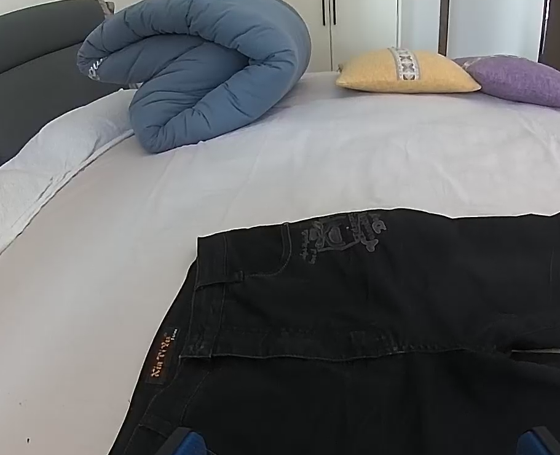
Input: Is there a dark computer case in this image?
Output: Nope.
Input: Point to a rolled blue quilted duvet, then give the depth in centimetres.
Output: (200, 71), 93.2 centimetres
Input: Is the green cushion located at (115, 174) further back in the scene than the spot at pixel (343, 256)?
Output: Not in this picture.
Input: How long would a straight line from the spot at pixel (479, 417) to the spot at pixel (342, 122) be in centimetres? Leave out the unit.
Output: 77.3
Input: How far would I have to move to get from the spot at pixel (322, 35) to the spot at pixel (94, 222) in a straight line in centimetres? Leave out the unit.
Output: 237.2
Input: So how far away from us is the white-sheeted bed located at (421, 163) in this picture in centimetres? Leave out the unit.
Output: 64.4
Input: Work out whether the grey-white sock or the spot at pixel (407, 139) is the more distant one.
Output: Not visible.
